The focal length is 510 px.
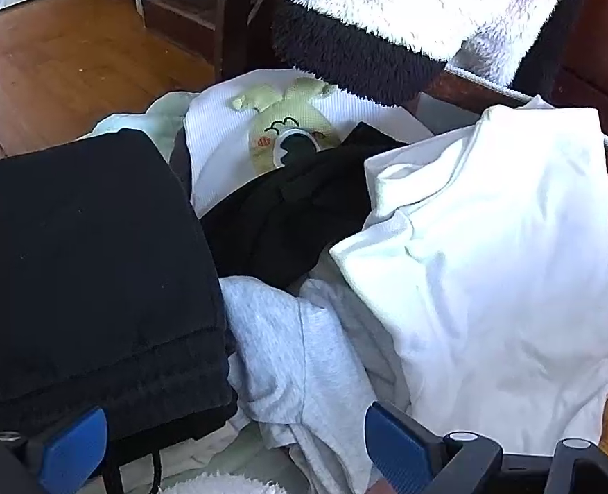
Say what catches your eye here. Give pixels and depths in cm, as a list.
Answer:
- black garment [277, 216]: 43.7 cm
- grey garment [298, 368]: 36.9 cm
- white shirt [485, 271]: 37.2 cm

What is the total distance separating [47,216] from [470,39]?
0.386 metres

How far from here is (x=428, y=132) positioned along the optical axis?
1.553 feet

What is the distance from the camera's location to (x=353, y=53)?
343 mm

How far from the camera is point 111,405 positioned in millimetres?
293

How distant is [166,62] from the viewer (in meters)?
0.984

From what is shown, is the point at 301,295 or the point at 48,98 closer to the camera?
the point at 301,295

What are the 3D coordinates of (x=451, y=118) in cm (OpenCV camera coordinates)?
(14.3, -12.4, 47.5)

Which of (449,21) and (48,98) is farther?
(48,98)

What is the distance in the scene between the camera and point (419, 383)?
1.199 ft

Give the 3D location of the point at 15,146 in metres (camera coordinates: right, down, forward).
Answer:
(-0.466, -0.176, 0.750)

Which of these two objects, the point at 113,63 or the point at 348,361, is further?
the point at 113,63

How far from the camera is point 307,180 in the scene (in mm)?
418

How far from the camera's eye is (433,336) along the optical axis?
36.4 cm

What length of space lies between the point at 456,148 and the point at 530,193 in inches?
2.92

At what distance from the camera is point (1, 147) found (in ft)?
2.443

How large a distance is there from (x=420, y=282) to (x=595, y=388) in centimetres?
19.6

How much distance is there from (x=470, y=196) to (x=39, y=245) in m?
0.320
